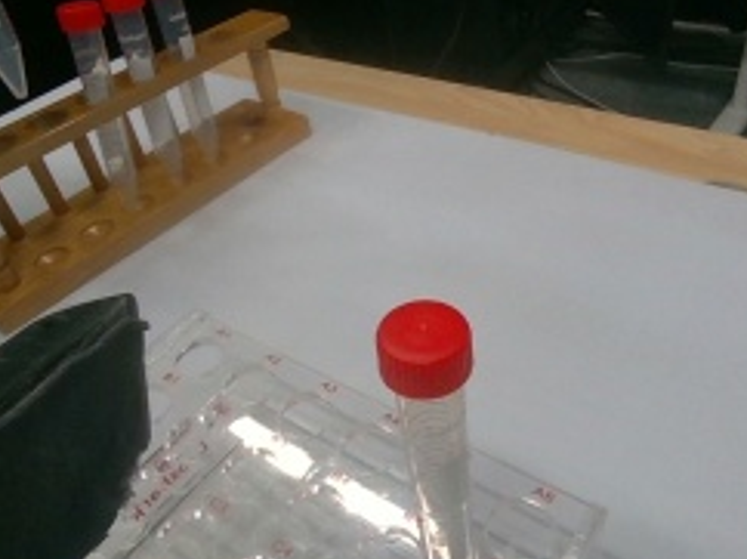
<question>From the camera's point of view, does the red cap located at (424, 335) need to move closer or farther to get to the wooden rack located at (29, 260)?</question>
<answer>farther</answer>
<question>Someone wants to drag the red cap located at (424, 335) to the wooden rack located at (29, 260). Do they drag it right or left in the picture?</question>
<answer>left</answer>
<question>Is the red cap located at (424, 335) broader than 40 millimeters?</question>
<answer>no</answer>
